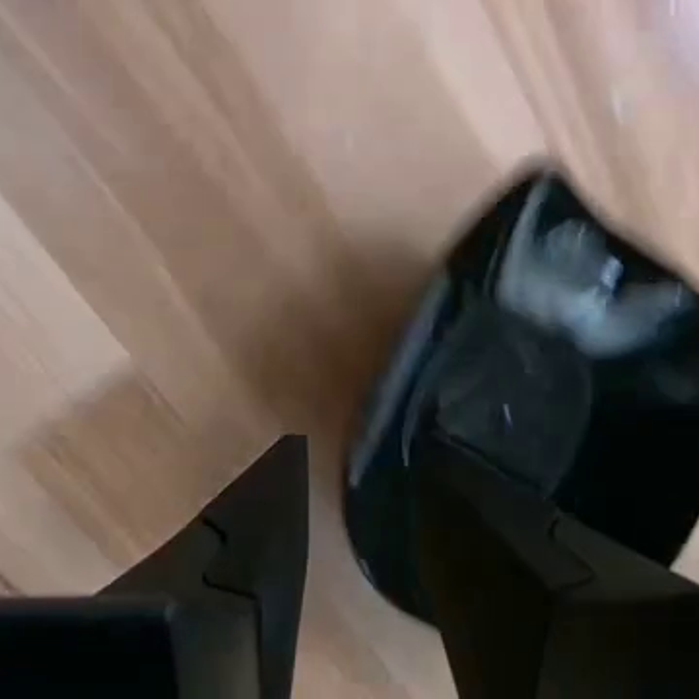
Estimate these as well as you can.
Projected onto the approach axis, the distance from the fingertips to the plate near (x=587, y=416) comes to 1.8 centimetres.
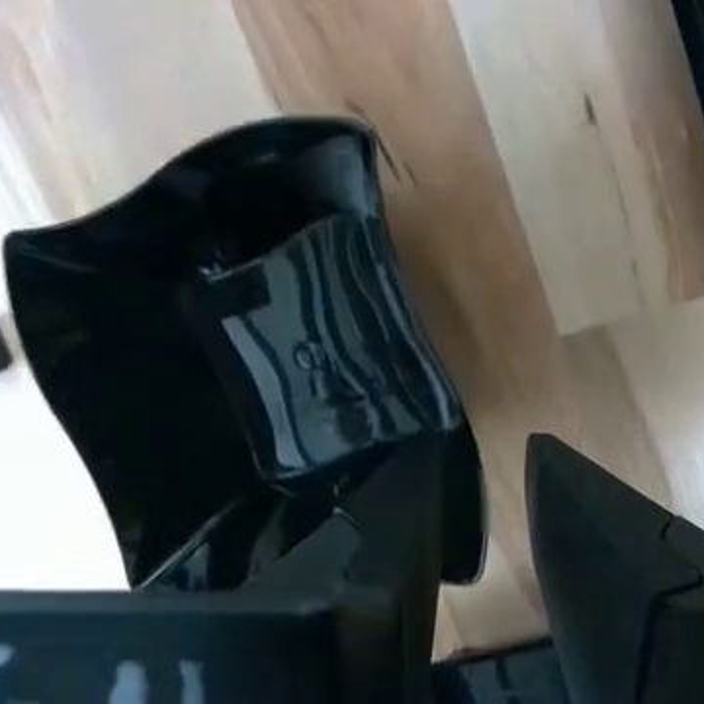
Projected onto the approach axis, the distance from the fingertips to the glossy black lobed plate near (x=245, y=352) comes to 4.0 centimetres.
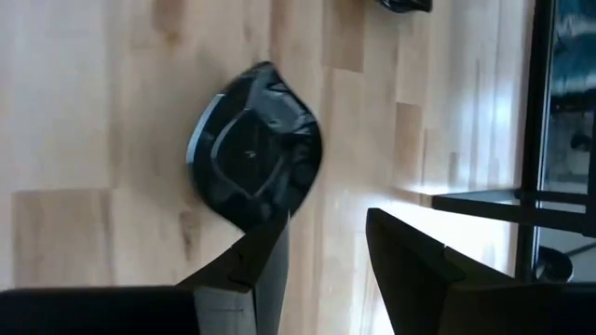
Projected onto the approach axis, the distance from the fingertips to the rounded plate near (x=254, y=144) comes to 8.7 centimetres.
